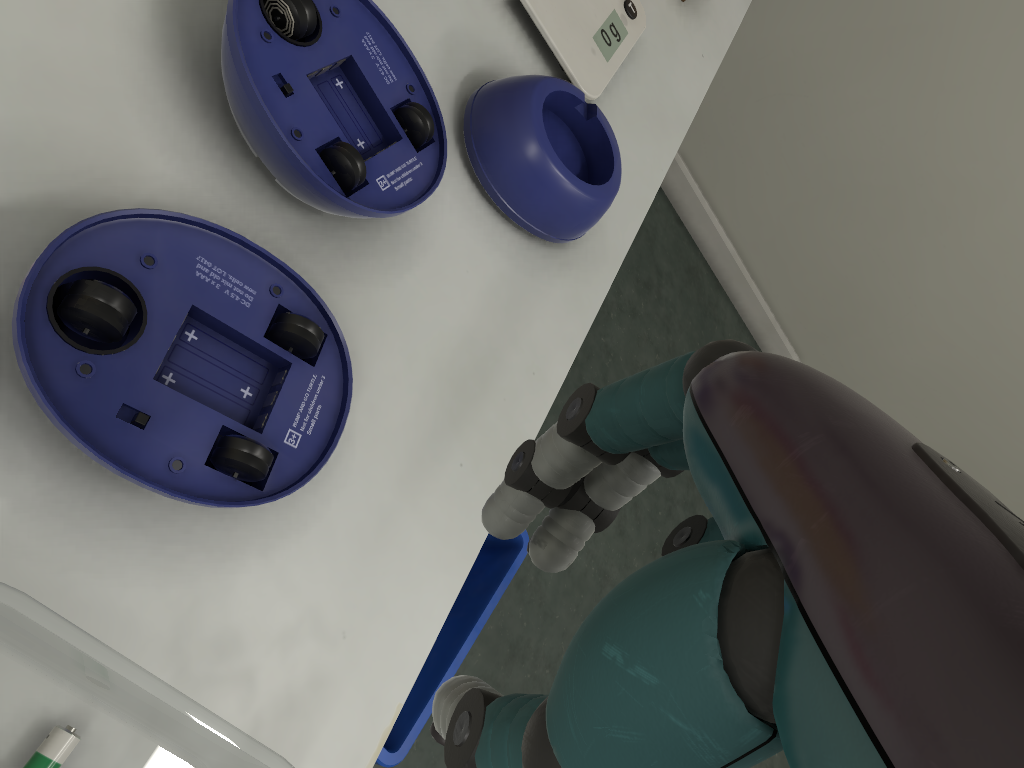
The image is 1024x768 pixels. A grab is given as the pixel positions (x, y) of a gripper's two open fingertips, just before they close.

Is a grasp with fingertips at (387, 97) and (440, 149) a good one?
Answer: No

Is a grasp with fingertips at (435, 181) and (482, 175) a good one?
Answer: No

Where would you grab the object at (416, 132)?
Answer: [[388, 129], [438, 119]]

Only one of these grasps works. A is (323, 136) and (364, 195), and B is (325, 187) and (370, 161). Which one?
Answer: B

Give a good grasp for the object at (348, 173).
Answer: [[322, 179], [365, 154]]

